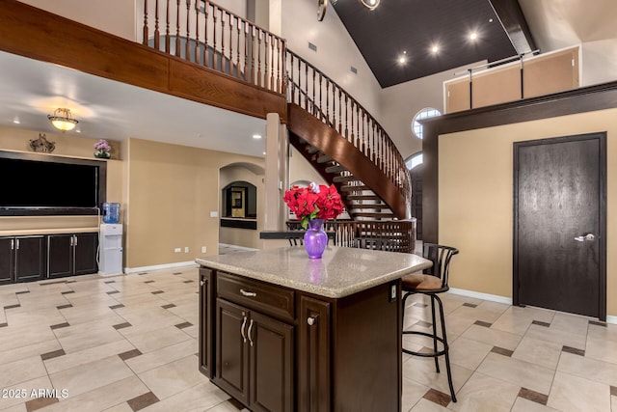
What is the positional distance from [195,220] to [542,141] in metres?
6.38

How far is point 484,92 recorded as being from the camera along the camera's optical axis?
4.43 metres

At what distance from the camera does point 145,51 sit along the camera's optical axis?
349cm

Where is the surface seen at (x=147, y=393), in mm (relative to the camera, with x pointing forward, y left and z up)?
(2176, 1121, -1298)

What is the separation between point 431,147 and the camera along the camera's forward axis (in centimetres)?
480

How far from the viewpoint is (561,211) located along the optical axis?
3713 mm

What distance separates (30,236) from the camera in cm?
524

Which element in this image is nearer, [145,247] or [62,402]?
[62,402]

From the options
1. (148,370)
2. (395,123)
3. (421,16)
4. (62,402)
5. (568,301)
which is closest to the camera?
(62,402)

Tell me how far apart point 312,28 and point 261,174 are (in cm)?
410

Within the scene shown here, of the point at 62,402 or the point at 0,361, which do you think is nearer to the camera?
the point at 62,402

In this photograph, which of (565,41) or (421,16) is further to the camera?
(421,16)

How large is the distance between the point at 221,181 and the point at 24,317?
682 centimetres

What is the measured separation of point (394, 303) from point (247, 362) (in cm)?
91

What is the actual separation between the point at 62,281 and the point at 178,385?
448 centimetres

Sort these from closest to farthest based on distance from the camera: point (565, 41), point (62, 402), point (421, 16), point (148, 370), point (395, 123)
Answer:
point (62, 402)
point (148, 370)
point (565, 41)
point (421, 16)
point (395, 123)

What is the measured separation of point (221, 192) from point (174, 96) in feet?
21.8

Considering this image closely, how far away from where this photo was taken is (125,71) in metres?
3.36

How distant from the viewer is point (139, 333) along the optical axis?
318 centimetres

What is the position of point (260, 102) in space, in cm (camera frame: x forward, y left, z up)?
(462, 70, 152)

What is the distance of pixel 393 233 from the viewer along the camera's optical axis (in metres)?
6.03

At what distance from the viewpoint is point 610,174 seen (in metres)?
3.43

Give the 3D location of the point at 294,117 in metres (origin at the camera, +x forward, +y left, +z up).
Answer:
(5.18, 0.23, 1.46)
